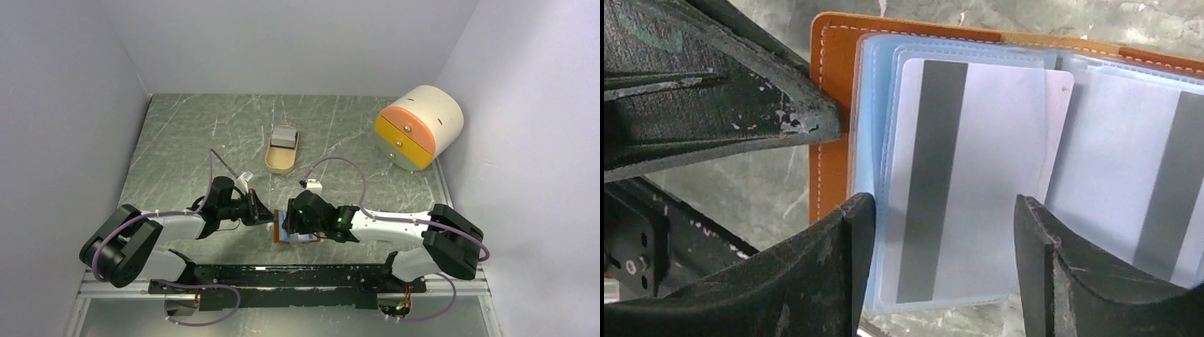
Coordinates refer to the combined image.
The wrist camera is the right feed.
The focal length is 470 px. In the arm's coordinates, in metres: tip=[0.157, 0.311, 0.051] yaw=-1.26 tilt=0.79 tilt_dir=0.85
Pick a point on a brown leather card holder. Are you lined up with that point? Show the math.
Brown leather card holder: at (836, 58)
Spot straight below the gripper: (944, 208)
Gap right in the image ~ -0.029 m
Gap up in the image ~ 0.047 m
Image right, in the arm's axes = (cos(yaw), sin(yaw)) = (cos(-1.26), sin(-1.26)) = (0.306, -0.952)
Image up, in the arm's axes = (-sin(yaw), cos(yaw)) = (0.952, 0.306)
Move = gap right * image right + gap up * image up = -0.029 * (0.306, -0.952) + 0.047 * (0.952, 0.306) = (0.036, 0.042) m
Goal = tip + move = (0.157, 0.311) + (0.036, 0.042) = (0.193, 0.353) m
Length of the move = sqrt(0.036**2 + 0.042**2) = 0.055 m
Lined up (within 0.02 m)? 0.055 >= 0.02, so no
